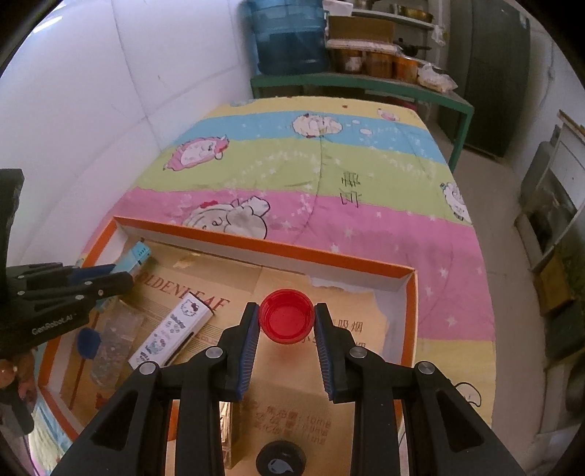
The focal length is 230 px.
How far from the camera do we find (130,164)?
1.000 ft

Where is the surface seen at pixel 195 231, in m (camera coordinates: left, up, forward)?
(0.076, 0.016, 0.174)

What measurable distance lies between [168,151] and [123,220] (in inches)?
8.79

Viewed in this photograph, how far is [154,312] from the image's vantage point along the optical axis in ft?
0.533

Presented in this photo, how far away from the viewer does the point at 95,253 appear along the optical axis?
0.182 metres

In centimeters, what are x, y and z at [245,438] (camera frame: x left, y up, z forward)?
(2.8, -12.0, 10.5)

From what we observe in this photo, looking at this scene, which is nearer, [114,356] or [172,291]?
[114,356]

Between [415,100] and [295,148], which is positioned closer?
[295,148]

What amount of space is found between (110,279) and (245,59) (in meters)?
0.800

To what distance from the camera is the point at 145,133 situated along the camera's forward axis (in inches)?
12.48

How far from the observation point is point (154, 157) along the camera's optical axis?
356 millimetres

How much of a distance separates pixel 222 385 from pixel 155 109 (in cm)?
47.3

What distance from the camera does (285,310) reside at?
120mm

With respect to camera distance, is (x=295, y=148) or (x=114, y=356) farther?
(x=295, y=148)

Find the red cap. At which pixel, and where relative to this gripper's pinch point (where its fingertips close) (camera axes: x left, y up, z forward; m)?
[286, 315], offset (0.002, 0.002, -0.011)

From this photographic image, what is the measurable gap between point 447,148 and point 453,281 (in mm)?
1686

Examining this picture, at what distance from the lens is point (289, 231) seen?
20.4 centimetres

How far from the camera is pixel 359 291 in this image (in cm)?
15.8
